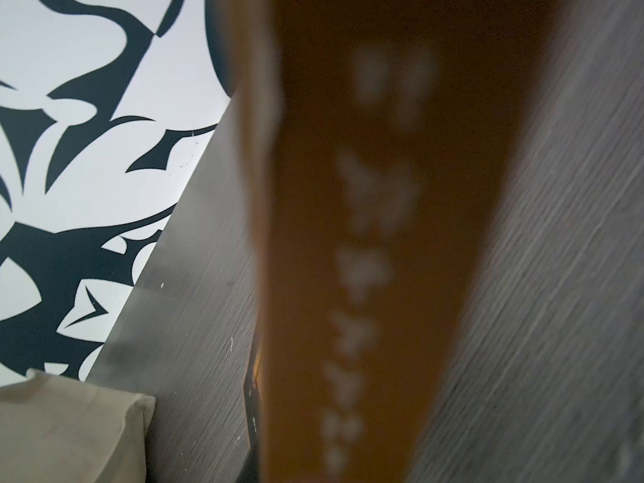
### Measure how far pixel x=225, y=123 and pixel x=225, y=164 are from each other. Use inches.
3.7

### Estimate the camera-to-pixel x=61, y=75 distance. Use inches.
13.7

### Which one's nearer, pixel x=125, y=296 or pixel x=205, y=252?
pixel x=205, y=252

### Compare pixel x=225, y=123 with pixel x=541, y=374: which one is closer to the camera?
pixel x=541, y=374

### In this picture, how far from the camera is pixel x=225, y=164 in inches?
15.4

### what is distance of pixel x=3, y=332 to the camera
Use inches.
16.5

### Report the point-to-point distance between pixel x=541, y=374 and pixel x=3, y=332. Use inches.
27.1

